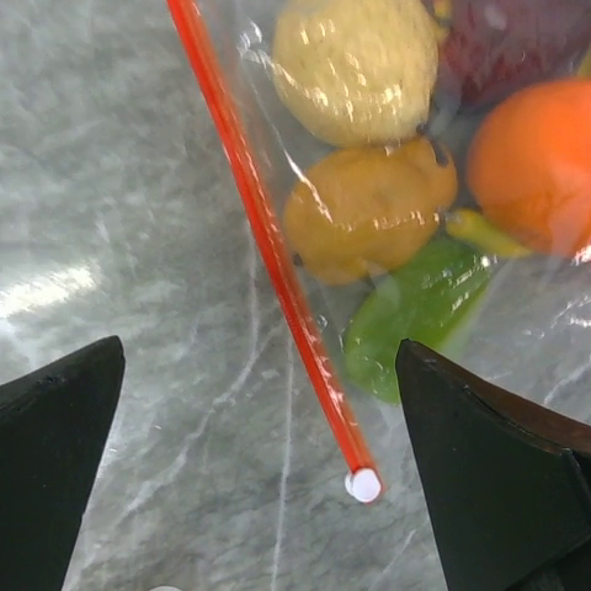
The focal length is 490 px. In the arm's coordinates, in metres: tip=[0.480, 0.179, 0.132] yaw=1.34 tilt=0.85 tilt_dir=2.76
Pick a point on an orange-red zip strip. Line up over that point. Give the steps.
Orange-red zip strip: pixel (245, 165)
Spot straight below the gripper: (231, 320)
Gap right in the picture ≈ 0.002 m
Gap up in the picture ≈ 0.072 m
Picture right, in the arm's axes = (cos(yaw), sin(yaw)) = (cos(1.34), sin(1.34)) = (0.229, 0.973)
Picture up, in the arm's axes = (-sin(yaw), cos(yaw)) = (-0.973, 0.229)
Move = gap right · picture right + gap up · picture up = 0.002 · (0.229, 0.973) + 0.072 · (-0.973, 0.229) = (-0.070, 0.018) m
New position = tip + move = (0.480, 0.179) + (-0.070, 0.018) = (0.410, 0.197) m
Length of the move = √((-0.070)² + 0.018²) = 0.072 m
Lined up before moving (within 0.02 m)? 0.072 ≥ 0.02, so no
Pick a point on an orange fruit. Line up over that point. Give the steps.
Orange fruit: pixel (563, 172)
Spot straight below the gripper: (231, 320)
Gap right in the picture ≈ 0.129 m
Gap up in the picture ≈ 0.066 m
Picture right, in the arm's axes = (cos(yaw), sin(yaw)) = (cos(1.34), sin(1.34)) = (0.229, 0.973)
Picture up, in the arm's axes = (-sin(yaw), cos(yaw)) = (-0.973, 0.229)
Move = gap right · picture right + gap up · picture up = 0.129 · (0.229, 0.973) + 0.066 · (-0.973, 0.229) = (-0.035, 0.141) m
New position = tip + move = (0.480, 0.179) + (-0.035, 0.141) = (0.445, 0.320) m
Length of the move = √((-0.035)² + 0.141²) = 0.145 m
Lined up before moving (within 0.02 m)? 0.145 ≥ 0.02, so no
